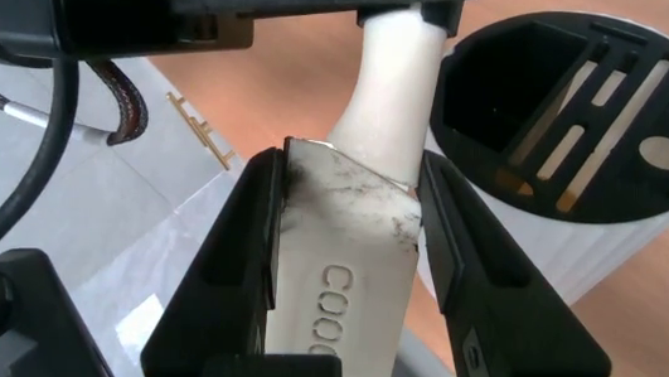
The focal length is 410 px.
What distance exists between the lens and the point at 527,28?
242 millimetres

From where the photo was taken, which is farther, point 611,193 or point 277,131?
point 277,131

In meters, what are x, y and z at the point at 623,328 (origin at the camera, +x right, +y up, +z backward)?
(0.227, -0.110, -0.334)

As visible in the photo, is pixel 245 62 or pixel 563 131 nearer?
pixel 563 131

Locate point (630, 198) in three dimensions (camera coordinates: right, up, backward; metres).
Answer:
(0.135, -0.004, -0.192)

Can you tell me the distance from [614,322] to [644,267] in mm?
57

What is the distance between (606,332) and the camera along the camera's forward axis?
1.100 feet

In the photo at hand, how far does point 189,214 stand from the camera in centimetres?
147.7

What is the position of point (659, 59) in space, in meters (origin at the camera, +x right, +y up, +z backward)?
(0.173, 0.069, -0.221)

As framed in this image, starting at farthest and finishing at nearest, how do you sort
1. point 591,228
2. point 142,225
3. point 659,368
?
point 142,225 → point 659,368 → point 591,228

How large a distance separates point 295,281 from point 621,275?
0.344 m

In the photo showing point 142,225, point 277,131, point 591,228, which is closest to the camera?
point 591,228

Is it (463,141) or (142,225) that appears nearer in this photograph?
(463,141)

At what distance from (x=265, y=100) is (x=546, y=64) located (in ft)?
1.214

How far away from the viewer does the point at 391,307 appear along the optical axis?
12.6 centimetres

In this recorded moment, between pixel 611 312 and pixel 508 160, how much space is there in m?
0.220

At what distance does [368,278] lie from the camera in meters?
0.125

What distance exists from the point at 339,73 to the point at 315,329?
0.456 m

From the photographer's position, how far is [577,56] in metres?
0.236

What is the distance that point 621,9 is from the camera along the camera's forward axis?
506mm

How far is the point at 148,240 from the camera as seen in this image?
1.470 m

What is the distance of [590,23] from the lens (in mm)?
236

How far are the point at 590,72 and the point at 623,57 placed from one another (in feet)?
0.064
